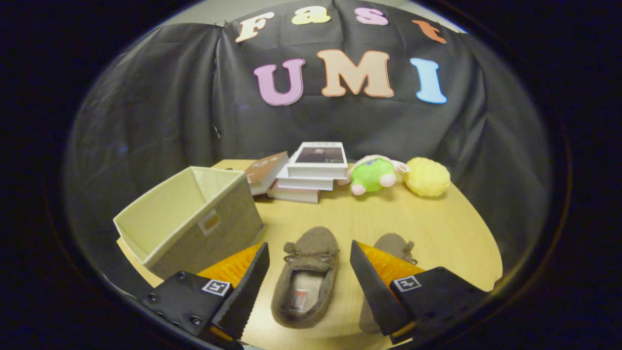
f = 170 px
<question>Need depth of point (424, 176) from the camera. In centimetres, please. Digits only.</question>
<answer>43.7</answer>
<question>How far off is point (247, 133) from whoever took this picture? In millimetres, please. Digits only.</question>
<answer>919</answer>
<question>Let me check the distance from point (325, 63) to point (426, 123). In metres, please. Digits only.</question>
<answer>0.600</answer>
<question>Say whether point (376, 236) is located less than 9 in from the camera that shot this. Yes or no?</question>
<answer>no</answer>
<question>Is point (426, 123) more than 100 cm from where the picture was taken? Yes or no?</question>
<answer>no</answer>
